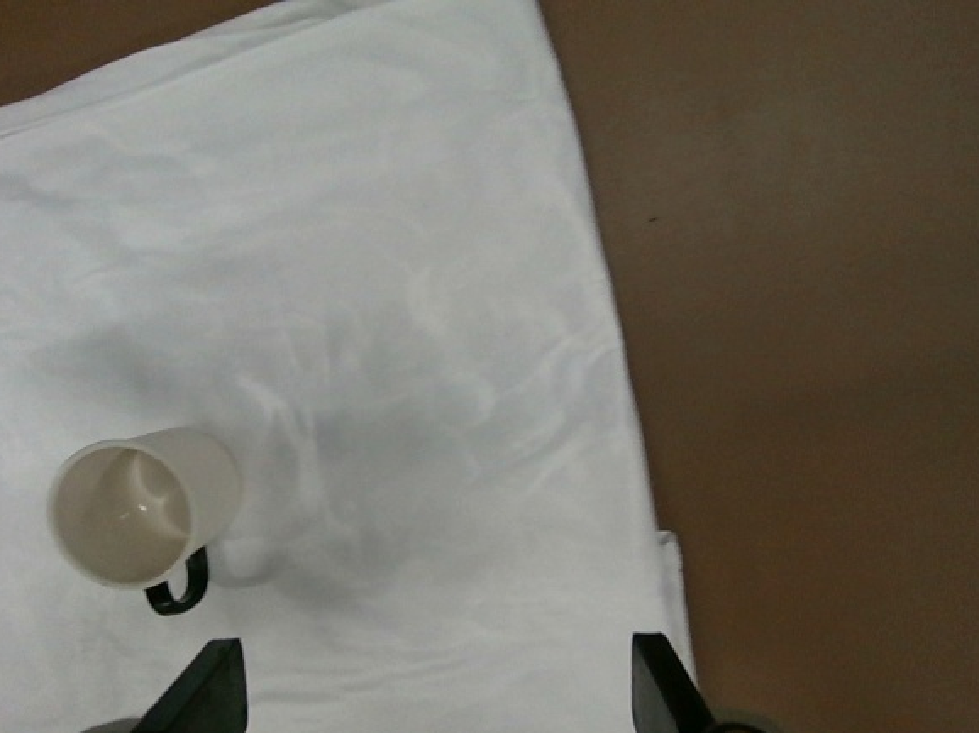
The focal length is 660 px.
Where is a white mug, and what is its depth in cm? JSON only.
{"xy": [138, 507], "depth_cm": 45.5}
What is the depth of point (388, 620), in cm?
48.0
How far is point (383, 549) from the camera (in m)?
0.476
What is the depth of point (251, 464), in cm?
47.0
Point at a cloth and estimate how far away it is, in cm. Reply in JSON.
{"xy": [297, 232], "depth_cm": 45.0}
